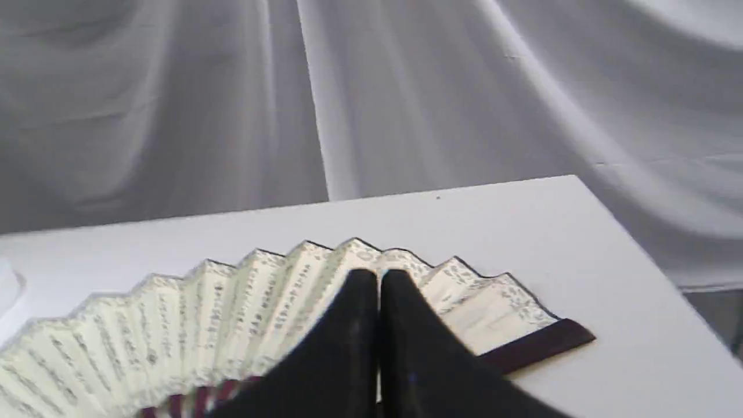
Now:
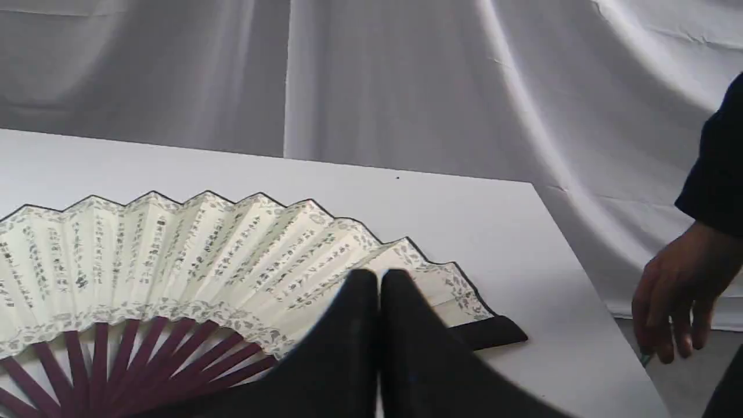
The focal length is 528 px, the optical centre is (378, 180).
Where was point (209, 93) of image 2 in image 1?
[249, 155]
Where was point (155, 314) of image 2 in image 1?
[224, 377]
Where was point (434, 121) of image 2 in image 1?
[469, 136]
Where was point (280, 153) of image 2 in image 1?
[325, 198]
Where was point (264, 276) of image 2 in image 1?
hidden
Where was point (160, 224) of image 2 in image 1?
[217, 289]
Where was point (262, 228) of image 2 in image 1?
[313, 275]
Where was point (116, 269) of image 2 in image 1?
[182, 340]
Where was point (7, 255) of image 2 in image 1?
[82, 345]
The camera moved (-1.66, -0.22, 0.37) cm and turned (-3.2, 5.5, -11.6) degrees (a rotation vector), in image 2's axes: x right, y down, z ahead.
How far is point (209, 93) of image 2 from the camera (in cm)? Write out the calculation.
Match in image 1: (249, 155)
Lens distortion: small
Corrected for the turn = (249, 155) rotated by (3.2, -5.5, 11.6) degrees = (204, 93)
Parallax in x = 204 - 209 = -5 px, too small to triangulate
Estimated depth ≈ 135.9 cm
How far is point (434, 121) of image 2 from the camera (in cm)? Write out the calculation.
Match in image 1: (469, 136)
Lens distortion: small
Corrected for the turn = (469, 136) rotated by (3.2, -5.5, 11.6) degrees = (428, 121)
Parallax in x = 428 - 434 = -6 px, too small to triangulate
Estimated depth ≈ 133.7 cm
